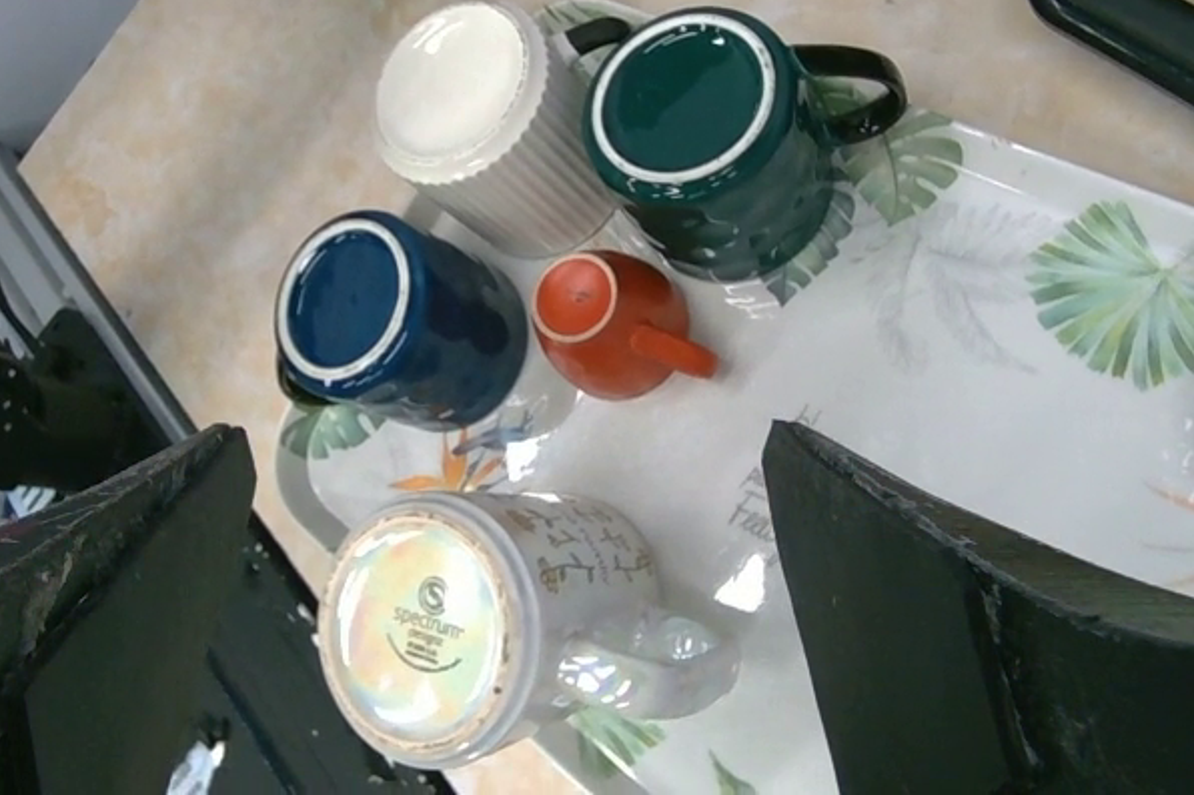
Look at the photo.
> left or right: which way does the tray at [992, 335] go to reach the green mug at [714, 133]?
Left.
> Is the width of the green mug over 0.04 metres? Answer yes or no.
Yes.
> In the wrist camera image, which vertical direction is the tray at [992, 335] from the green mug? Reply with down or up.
Down.
